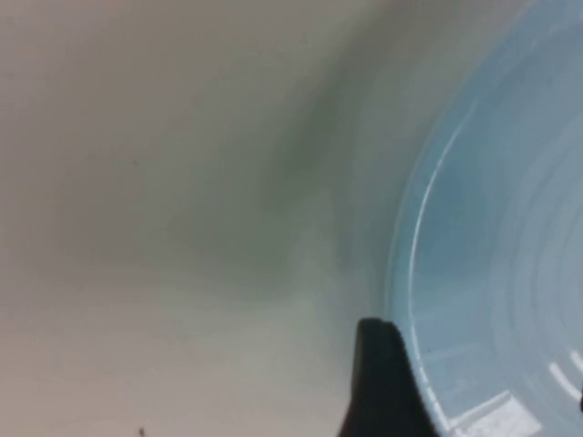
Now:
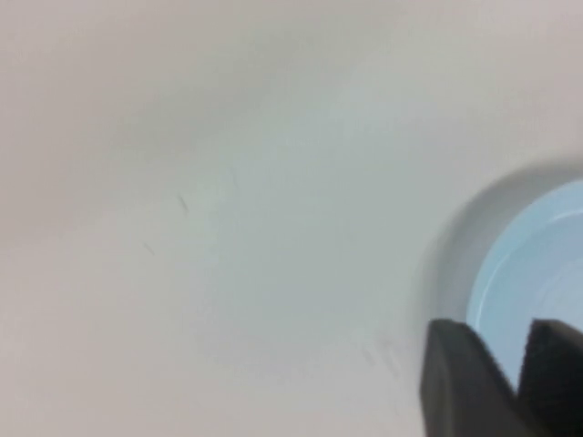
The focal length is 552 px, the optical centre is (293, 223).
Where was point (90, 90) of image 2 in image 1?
out of view
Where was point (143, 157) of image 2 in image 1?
out of view
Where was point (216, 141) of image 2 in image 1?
out of view
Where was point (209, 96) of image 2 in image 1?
out of view
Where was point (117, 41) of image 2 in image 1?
out of view
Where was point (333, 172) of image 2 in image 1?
out of view
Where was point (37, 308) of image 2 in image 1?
out of view
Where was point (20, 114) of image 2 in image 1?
out of view
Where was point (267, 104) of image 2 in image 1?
out of view
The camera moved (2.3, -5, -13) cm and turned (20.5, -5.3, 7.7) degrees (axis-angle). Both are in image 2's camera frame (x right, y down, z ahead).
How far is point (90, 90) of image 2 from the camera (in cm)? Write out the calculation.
Match in image 1: out of view, so can't triangulate
Depth by eye ≈ 30.8 cm
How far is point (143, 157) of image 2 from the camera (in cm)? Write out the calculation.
Match in image 1: out of view, so can't triangulate
Depth by eye ≈ 30.4 cm
